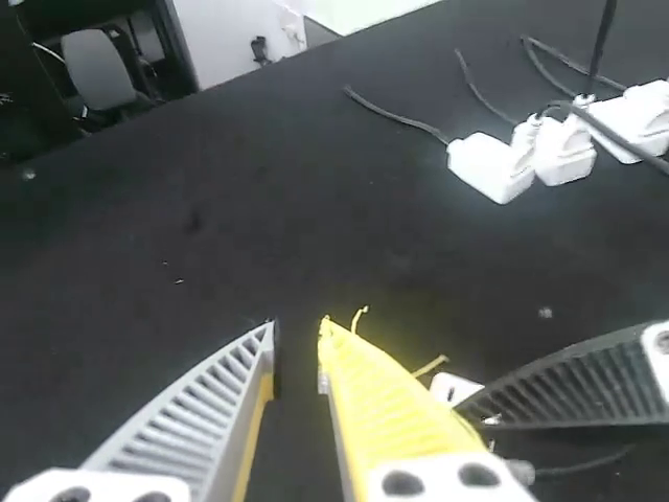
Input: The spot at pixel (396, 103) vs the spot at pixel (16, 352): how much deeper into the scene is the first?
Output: The spot at pixel (396, 103) sits deeper in the scene than the spot at pixel (16, 352), by 12.3 centimetres.
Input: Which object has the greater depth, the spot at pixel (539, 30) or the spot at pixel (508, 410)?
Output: Comparing the spot at pixel (508, 410) and the spot at pixel (539, 30), the more distant object is the spot at pixel (539, 30).
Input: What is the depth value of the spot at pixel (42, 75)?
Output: From the viewpoint of this photo, the spot at pixel (42, 75) is 57.3 centimetres away.
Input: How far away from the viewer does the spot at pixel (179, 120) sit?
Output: The scene depth at the spot at pixel (179, 120) is 40.3 centimetres.
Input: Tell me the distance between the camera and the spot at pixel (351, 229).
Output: In camera coordinates, the spot at pixel (351, 229) has a depth of 29.6 centimetres.
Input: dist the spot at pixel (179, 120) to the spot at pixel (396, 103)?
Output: The distance of the spot at pixel (179, 120) from the spot at pixel (396, 103) is about 18.2 centimetres.
